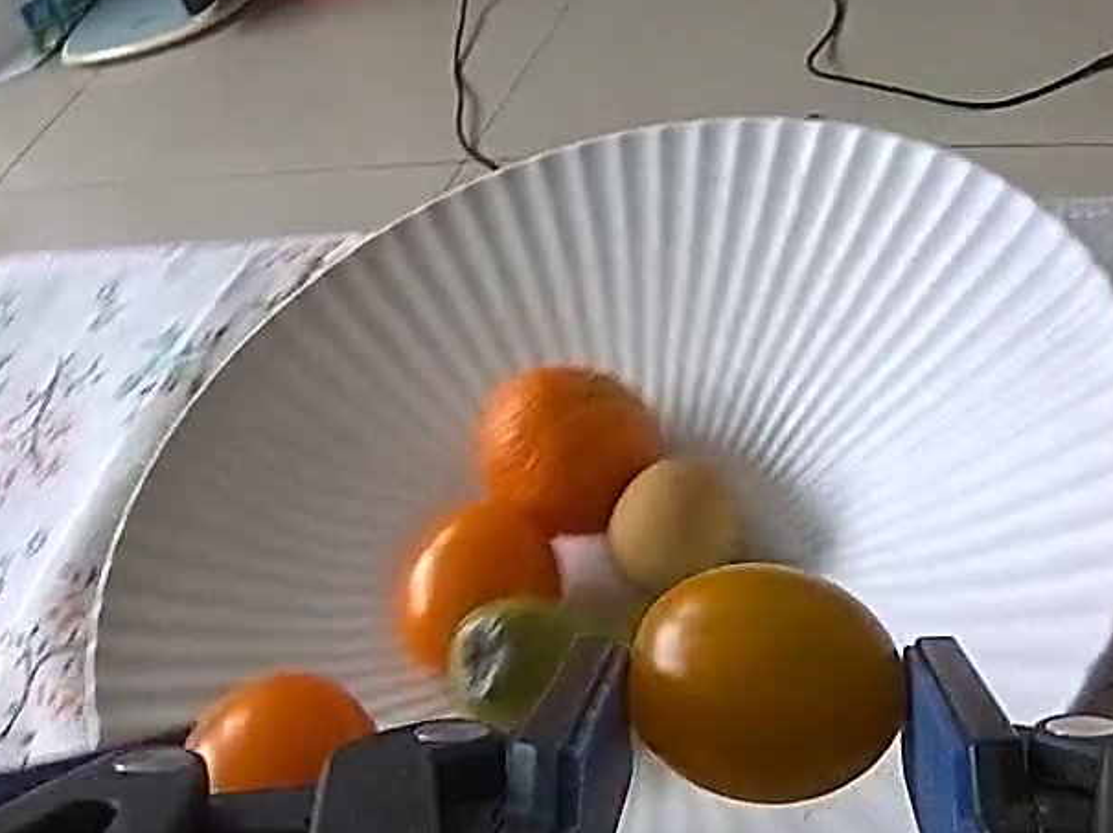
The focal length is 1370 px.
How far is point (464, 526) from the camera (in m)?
0.258
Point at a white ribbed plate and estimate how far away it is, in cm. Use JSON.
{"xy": [922, 385], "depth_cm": 26.8}
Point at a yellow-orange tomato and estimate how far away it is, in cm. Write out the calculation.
Position in the image: (769, 683)
Endpoints: (766, 565), (766, 804)
Size in pixels = 804 - 565 = 239 px
Real size ≈ 2.5 cm
Depth = focal length · real size / size in pixels = 1370 · 2.5 / 239 = 14.3 cm
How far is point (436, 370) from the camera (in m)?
0.307
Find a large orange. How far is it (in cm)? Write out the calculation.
Position in the image: (565, 434)
Endpoints: (495, 392), (623, 492)
Size in pixels = √((623 - 495)² + (492 - 392)²) = 162 px
Real size ≈ 3.3 cm
Depth = focal length · real size / size in pixels = 1370 · 3.3 / 162 = 27.9 cm
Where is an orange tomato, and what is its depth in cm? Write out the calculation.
Position in the image: (473, 559)
Endpoints: (394, 623), (544, 529)
Size in pixels = √((544 - 394)² + (623 - 529)²) = 177 px
Real size ≈ 3.5 cm
Depth = focal length · real size / size in pixels = 1370 · 3.5 / 177 = 27.1 cm
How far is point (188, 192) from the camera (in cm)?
113.2
